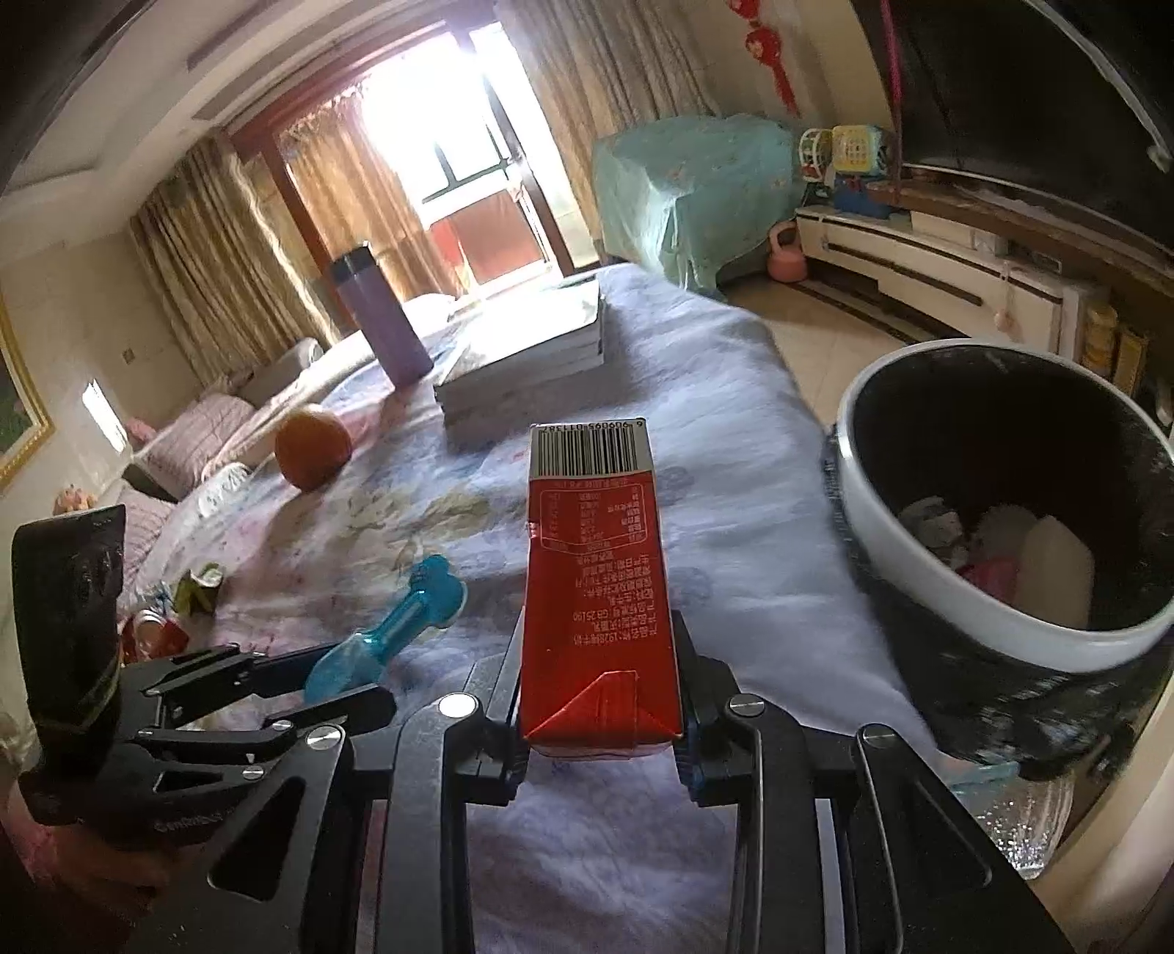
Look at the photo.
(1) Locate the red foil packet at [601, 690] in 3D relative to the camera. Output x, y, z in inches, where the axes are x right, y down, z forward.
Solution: 0.0, 1.4, 3.2
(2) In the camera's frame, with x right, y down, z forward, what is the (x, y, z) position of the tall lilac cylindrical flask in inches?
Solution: -11.4, -10.8, 17.4
